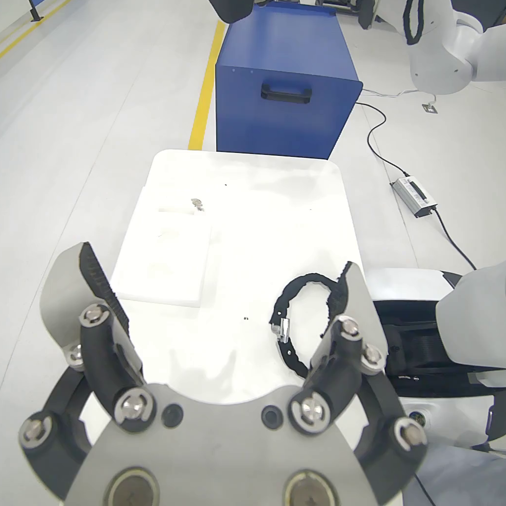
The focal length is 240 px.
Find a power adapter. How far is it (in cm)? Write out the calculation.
Position in the image: (415, 197)
Opposite edges: (399, 178), (429, 214)
Size in the image = √((429 - 399)² + (214 - 178)²) = 47 px
Actual size ≈ 29.5 cm
Depth = focal length × actual size / size in the image = 240 × 29.5 / 47 = 150.6 cm
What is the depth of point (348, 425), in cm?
41.7
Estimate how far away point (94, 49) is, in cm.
237.2
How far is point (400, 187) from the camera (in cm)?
149.8
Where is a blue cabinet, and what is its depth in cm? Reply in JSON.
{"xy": [287, 96], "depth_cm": 63.8}
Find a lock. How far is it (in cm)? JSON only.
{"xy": [284, 330], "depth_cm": 47.3}
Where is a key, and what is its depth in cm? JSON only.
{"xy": [195, 203], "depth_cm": 62.0}
